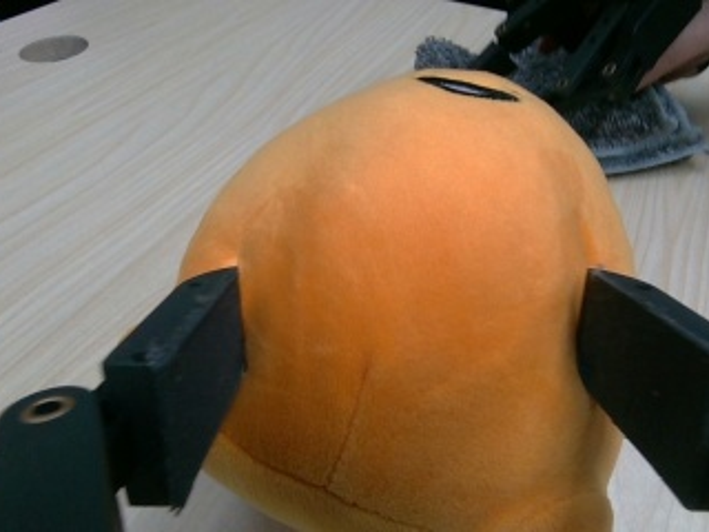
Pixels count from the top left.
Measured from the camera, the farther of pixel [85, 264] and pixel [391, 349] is pixel [85, 264].
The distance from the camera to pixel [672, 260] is 22 cm.
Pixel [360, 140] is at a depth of 9 cm.
